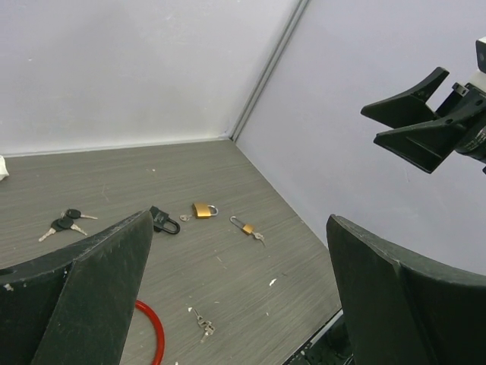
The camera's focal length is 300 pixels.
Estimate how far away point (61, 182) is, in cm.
70.2
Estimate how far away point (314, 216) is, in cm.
103.4
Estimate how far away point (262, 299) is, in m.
0.710
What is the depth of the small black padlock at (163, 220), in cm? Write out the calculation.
True size ≈ 5.0 cm
Endpoints: (158, 231), (168, 213)
Apparent size = √((168 − 158)² + (231 − 213)²) = 21 px
Depth = focal length × true size ÷ apparent size = 300 × 5.0 ÷ 21 = 71.4 cm
